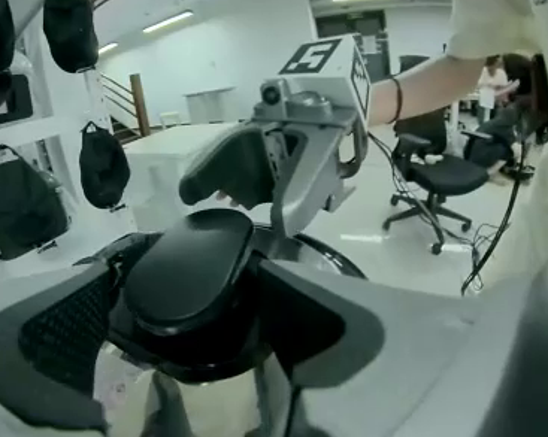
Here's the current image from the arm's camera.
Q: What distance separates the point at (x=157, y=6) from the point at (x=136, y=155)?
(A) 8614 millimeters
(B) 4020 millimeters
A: (B) 4020 millimeters
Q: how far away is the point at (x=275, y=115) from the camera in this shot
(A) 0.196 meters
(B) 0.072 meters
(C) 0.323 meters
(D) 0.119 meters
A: (A) 0.196 meters
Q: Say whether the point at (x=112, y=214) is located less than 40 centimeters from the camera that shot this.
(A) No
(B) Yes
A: (A) No
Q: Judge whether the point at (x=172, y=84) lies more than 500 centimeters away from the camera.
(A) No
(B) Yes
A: (A) No
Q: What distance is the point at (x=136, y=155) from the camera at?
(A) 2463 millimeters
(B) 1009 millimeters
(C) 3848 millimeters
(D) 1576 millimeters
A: (B) 1009 millimeters
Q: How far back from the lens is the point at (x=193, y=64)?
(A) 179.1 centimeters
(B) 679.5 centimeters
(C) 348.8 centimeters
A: (C) 348.8 centimeters
